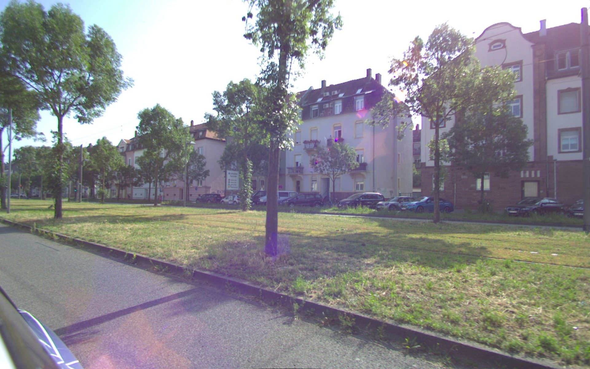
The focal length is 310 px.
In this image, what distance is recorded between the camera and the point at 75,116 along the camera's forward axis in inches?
507

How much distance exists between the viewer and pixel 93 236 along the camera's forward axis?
30.7 feet

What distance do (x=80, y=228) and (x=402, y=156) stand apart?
40.9 metres

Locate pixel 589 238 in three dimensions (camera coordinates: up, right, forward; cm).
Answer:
(-169, 942, 965)

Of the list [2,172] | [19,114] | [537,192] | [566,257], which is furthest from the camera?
[537,192]

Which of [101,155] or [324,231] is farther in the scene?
[101,155]

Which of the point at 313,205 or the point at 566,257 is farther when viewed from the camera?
the point at 313,205

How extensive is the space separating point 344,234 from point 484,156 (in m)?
16.5

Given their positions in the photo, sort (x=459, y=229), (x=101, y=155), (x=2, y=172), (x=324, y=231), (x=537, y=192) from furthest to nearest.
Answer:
1. (x=101, y=155)
2. (x=537, y=192)
3. (x=2, y=172)
4. (x=459, y=229)
5. (x=324, y=231)

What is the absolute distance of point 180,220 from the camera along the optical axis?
15.2m

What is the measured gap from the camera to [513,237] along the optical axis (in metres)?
10.0

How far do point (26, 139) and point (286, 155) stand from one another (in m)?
30.3

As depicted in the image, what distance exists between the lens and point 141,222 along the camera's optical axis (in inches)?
546

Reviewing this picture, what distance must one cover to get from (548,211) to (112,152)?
43.8 metres

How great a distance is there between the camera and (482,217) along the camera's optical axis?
65.3ft

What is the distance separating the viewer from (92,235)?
30.9ft

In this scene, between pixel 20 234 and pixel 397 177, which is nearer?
pixel 20 234

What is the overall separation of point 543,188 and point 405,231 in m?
25.1

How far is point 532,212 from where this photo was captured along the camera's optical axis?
63.1 feet

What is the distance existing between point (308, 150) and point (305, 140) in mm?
2342

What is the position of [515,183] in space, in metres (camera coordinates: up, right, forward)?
(0.00, 21.27, 28.95)

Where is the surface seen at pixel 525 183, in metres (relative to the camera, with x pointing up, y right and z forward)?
(-0.02, 23.40, 30.45)

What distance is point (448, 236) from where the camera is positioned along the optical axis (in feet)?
32.7
